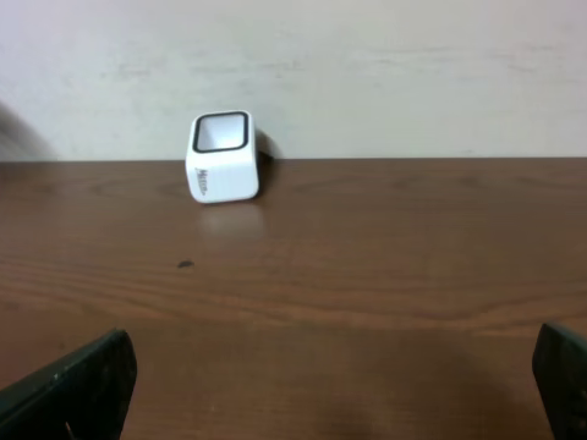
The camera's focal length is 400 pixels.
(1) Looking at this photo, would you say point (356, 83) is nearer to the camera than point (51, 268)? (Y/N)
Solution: N.
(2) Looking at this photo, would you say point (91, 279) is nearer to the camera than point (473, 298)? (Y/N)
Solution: N.
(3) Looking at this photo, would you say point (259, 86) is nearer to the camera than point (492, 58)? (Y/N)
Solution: N.
